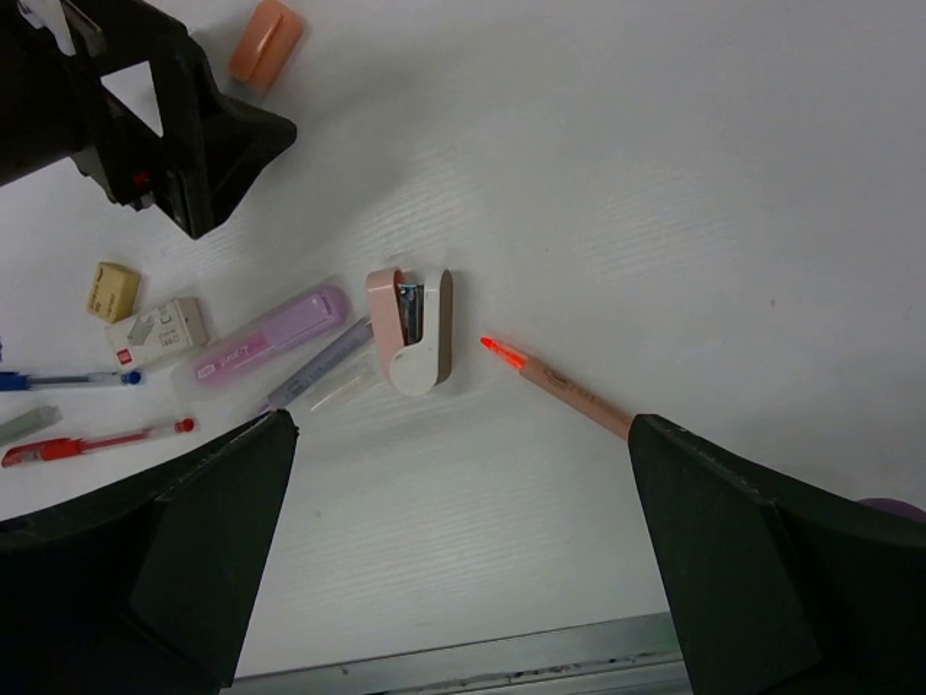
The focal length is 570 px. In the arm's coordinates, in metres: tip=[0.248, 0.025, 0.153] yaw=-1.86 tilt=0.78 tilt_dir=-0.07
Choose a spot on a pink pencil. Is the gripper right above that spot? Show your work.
Pink pencil: pixel (557, 384)
Spot straight below the gripper: (525, 358)
Offset right in the picture ≈ 0.016 m
Offset up in the picture ≈ -0.013 m
Picture right, in the arm's axes = (cos(yaw), sin(yaw)) = (cos(-1.86), sin(-1.86)) = (-0.285, -0.958)
Picture up, in the arm's axes = (-sin(yaw), cos(yaw)) = (0.958, -0.285)
Move = offset right × picture right + offset up × picture up = 0.016 × (-0.285, -0.958) + (-0.013) × (0.958, -0.285) = (-0.017, -0.012) m
New position = tip + move = (0.248, 0.025) + (-0.017, -0.012) = (0.231, 0.013) m
Length of the move = √((-0.017)² + (-0.012)²) = 0.021 m
Lined up (within 0.02 m)? 0.021 ≥ 0.02, so no
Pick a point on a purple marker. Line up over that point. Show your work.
Purple marker: pixel (268, 345)
Spot straight below the gripper: (525, 358)
Offset right in the picture ≈ -0.142 m
Offset up in the picture ≈ 0.006 m
Picture right, in the arm's axes = (cos(yaw), sin(yaw)) = (cos(-1.86), sin(-1.86)) = (-0.285, -0.958)
Picture up, in the arm's axes = (-sin(yaw), cos(yaw)) = (0.958, -0.285)
Move = offset right × picture right + offset up × picture up = -0.142 × (-0.285, -0.958) + 0.006 × (0.958, -0.285) = (0.046, 0.134) m
New position = tip + move = (0.248, 0.025) + (0.046, 0.134) = (0.294, 0.159) m
Length of the move = √(0.046² + 0.134²) = 0.142 m
Lined up to begin with (within 0.02 m)? 0.142 ≥ 0.02, so no
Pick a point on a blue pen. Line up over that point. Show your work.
Blue pen: pixel (65, 380)
Spot straight below the gripper: (525, 358)
Offset right in the picture ≈ -0.296 m
Offset up in the picture ≈ -0.020 m
Picture right, in the arm's axes = (cos(yaw), sin(yaw)) = (cos(-1.86), sin(-1.86)) = (-0.285, -0.958)
Picture up, in the arm's axes = (-sin(yaw), cos(yaw)) = (0.958, -0.285)
Move = offset right × picture right + offset up × picture up = -0.296 × (-0.285, -0.958) + (-0.020) × (0.958, -0.285) = (0.065, 0.289) m
New position = tip + move = (0.248, 0.025) + (0.065, 0.289) = (0.313, 0.314) m
Length of the move = √(0.065² + 0.289²) = 0.296 m
Lined up to begin with (within 0.02 m)? 0.296 ≥ 0.02, so no
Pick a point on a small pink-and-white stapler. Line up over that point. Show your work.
Small pink-and-white stapler: pixel (410, 330)
Spot straight below the gripper: (525, 358)
Offset right in the picture ≈ -0.056 m
Offset up in the picture ≈ 0.014 m
Picture right, in the arm's axes = (cos(yaw), sin(yaw)) = (cos(-1.86), sin(-1.86)) = (-0.285, -0.958)
Picture up, in the arm's axes = (-sin(yaw), cos(yaw)) = (0.958, -0.285)
Move = offset right × picture right + offset up × picture up = -0.056 × (-0.285, -0.958) + 0.014 × (0.958, -0.285) = (0.029, 0.050) m
New position = tip + move = (0.248, 0.025) + (0.029, 0.050) = (0.277, 0.075) m
Length of the move = √(0.029² + 0.050²) = 0.058 m
Lined up to begin with (within 0.02 m)? 0.058 ≥ 0.02, so no
